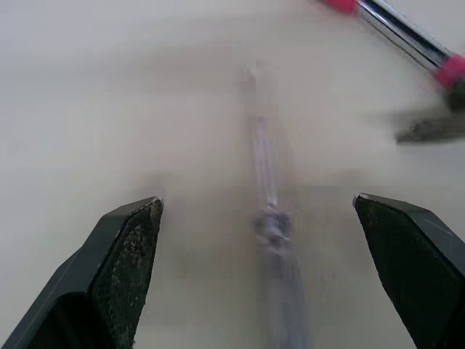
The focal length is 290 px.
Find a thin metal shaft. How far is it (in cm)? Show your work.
Position in the image: (376, 12)
Endpoints: (393, 42), (408, 23)
Apparent size = sqrt((408 - 393)**2 + (42 - 23)**2) = 24 px
Physical size ~ 1.1 cm
Depth = focal length * physical size / apparent size = 290 * 1.1 / 24 = 13.3 cm
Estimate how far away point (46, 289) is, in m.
0.056
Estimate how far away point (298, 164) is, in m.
0.108
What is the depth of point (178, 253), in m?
0.097
